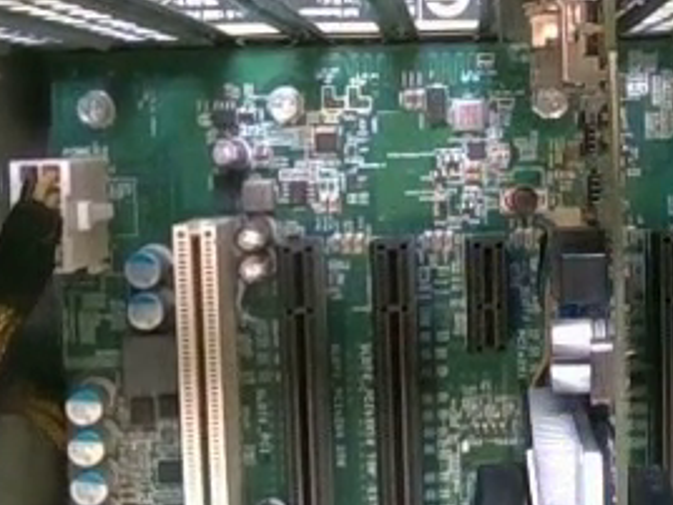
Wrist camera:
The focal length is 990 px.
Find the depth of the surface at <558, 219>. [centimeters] 22 centimeters
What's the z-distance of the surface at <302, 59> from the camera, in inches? 9 inches
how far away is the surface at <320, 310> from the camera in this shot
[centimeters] 22 centimeters
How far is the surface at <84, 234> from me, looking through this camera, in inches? 8 inches
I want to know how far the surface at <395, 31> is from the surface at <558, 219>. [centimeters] 6 centimeters
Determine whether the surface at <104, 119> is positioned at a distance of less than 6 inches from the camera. nope
